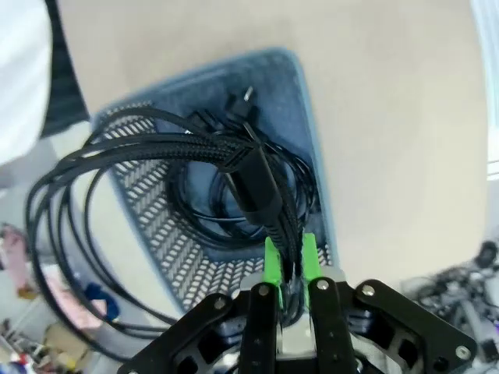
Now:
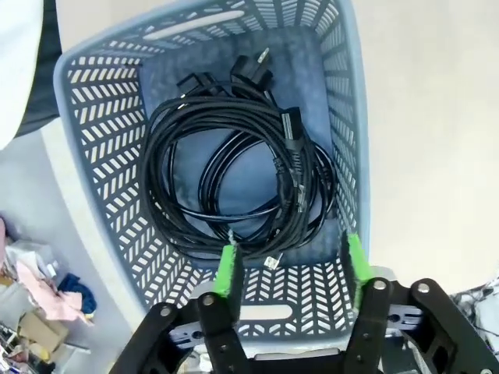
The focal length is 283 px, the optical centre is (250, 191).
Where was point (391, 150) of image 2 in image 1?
[360, 155]
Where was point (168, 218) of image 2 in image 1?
[186, 223]
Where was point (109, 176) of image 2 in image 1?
[140, 196]
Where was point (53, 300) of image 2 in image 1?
[77, 309]
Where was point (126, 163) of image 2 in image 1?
[151, 183]
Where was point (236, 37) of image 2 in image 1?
[227, 77]
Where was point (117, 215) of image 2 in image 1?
[149, 224]
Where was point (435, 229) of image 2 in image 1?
[408, 215]
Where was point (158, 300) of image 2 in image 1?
[184, 288]
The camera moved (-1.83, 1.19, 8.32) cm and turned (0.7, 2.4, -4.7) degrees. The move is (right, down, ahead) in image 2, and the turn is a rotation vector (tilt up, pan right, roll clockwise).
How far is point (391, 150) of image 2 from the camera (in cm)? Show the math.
In image 1: (360, 155)
Lens distortion: too large to triangulate
Depth ~ 28.2 cm
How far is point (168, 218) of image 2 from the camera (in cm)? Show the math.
In image 1: (186, 223)
Lens distortion: small
Corrected for the turn = (186, 223) rotated by (-0.7, -2.4, 4.7) degrees = (171, 221)
Parallax in x = 171 - 168 = 3 px, too small to triangulate
Depth ~ 31.0 cm
